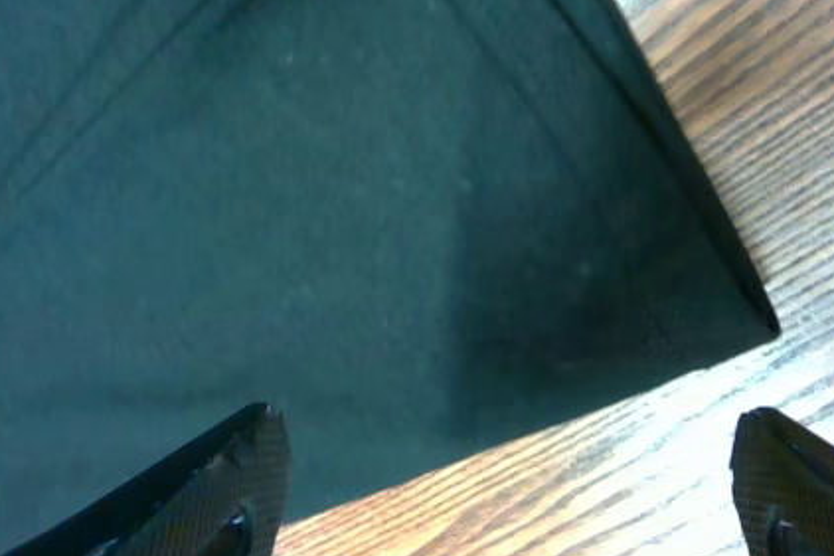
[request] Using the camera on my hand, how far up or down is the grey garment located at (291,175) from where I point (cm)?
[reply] 1 centimetre up
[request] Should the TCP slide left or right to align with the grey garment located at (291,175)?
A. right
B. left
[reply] B.
